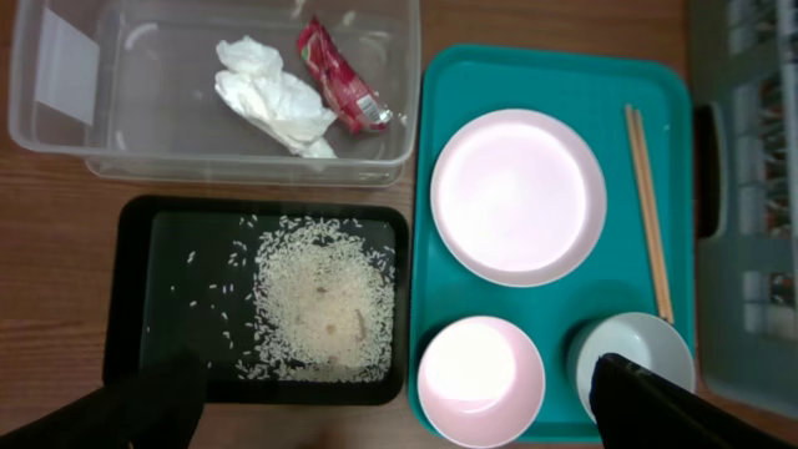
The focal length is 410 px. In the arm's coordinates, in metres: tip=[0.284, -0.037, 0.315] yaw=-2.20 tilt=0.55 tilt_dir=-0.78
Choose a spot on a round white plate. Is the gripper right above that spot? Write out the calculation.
Round white plate: at (519, 191)
Where the gripper would land: (369, 287)
Error right in the picture: about 0.158 m
Error up in the picture: about 0.103 m
Picture right, in the arm's axes = (cos(yaw), sin(yaw)) = (cos(-2.20), sin(-2.20)) = (-0.589, -0.808)
Picture up, in the arm's axes = (-sin(yaw), cos(yaw)) = (0.808, -0.589)
Move = error right * picture right + error up * picture up = 0.158 * (-0.589, -0.808) + 0.103 * (0.808, -0.589) = (-0.010, -0.188) m
Goal = tip + move = (0.284, -0.037) + (-0.010, -0.188) = (0.274, -0.225) m
Length of the move = sqrt((-0.010)^2 + (-0.188)^2) = 0.188 m
Lined up (within 0.02 m)? 0.188 >= 0.02, so no
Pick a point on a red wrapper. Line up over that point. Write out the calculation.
Red wrapper: at (350, 97)
Where the gripper would land: (369, 287)
Error right in the picture: about -0.023 m
Error up in the picture: about 0.193 m
Picture right, in the arm's axes = (cos(yaw), sin(yaw)) = (cos(-2.20), sin(-2.20)) = (-0.589, -0.808)
Picture up, in the arm's axes = (-sin(yaw), cos(yaw)) = (0.808, -0.589)
Move = error right * picture right + error up * picture up = -0.023 * (-0.589, -0.808) + 0.193 * (0.808, -0.589) = (0.169, -0.095) m
Goal = tip + move = (0.284, -0.037) + (0.169, -0.095) = (0.453, -0.132) m
Length of the move = sqrt(0.169^2 + (-0.095)^2) = 0.194 m
Lined up to begin with (within 0.02 m)? 0.194 >= 0.02, so no
